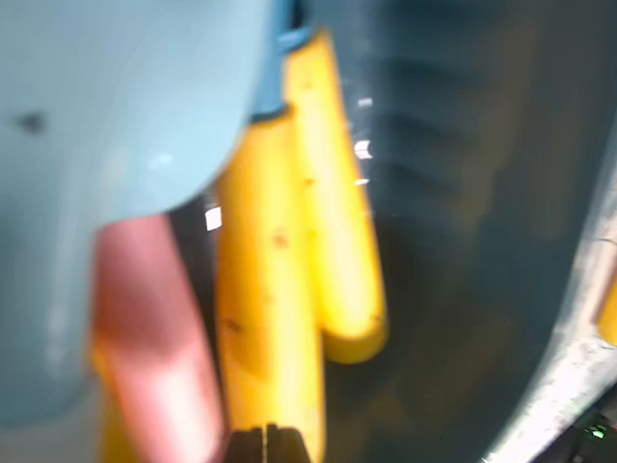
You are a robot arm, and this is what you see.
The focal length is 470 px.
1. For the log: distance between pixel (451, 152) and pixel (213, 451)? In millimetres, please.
99
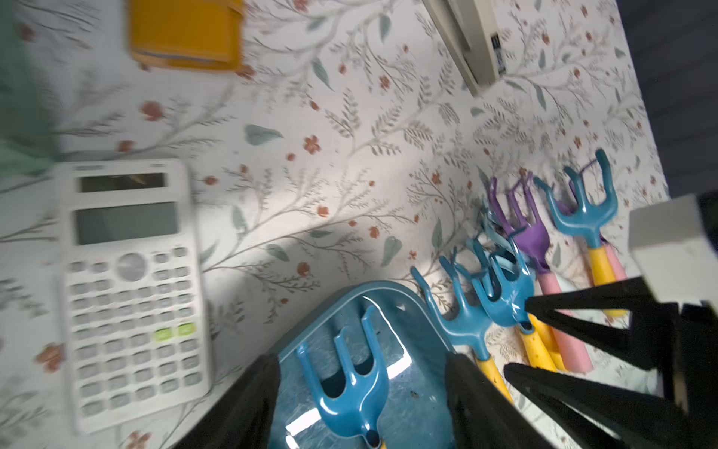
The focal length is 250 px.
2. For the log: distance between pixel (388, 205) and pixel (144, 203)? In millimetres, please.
201
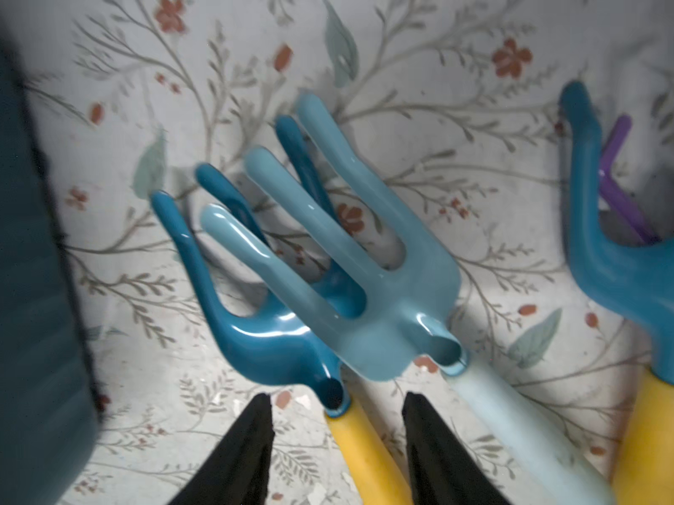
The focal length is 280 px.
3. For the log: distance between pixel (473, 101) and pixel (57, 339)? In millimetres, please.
210
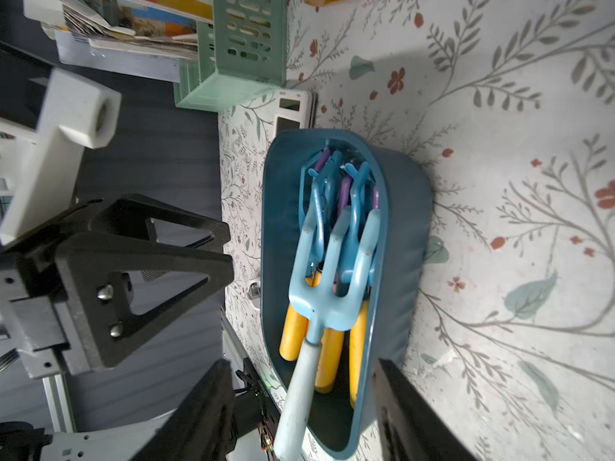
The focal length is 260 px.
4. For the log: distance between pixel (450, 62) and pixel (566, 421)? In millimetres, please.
204
